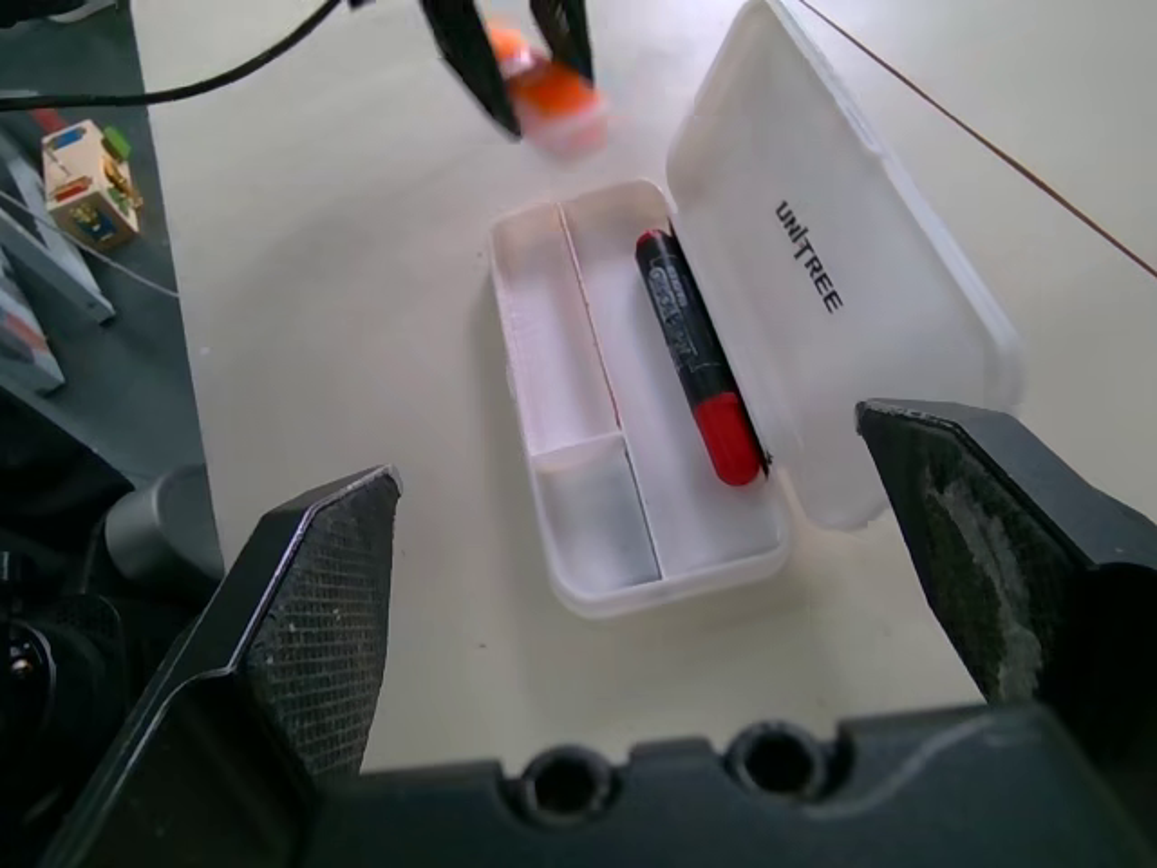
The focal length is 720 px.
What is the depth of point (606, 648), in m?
0.237
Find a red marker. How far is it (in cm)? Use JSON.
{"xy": [696, 353], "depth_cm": 27.6}
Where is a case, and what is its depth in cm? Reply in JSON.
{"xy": [845, 299], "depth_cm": 23.3}
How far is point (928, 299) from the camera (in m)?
0.203
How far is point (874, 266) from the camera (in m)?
0.223
